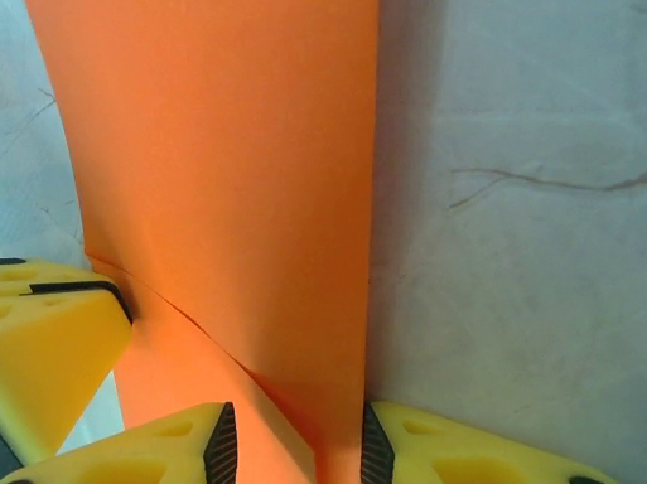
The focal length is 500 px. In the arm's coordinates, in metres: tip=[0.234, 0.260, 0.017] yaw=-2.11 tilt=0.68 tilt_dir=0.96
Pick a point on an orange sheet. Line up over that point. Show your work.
Orange sheet: pixel (212, 58)
Spot straight below the gripper: (314, 411)
Gap right in the image ≈ -0.022 m
Gap up in the image ≈ 0.065 m
Image right, in the arm's axes = (cos(yaw), sin(yaw)) = (cos(-2.11), sin(-2.11)) = (-0.513, -0.858)
Image up, in the arm's axes = (-sin(yaw), cos(yaw)) = (0.858, -0.513)
Move = gap right × image right + gap up × image up = -0.022 × (-0.513, -0.858) + 0.065 × (0.858, -0.513) = (0.067, -0.014) m
New position = tip + move = (0.234, 0.260) + (0.067, -0.014) = (0.301, 0.246) m
Distance to move = √(0.067² + (-0.014)²) = 0.068 m
Lined up already (within 0.02 m)? 0.068 ≥ 0.02, so no
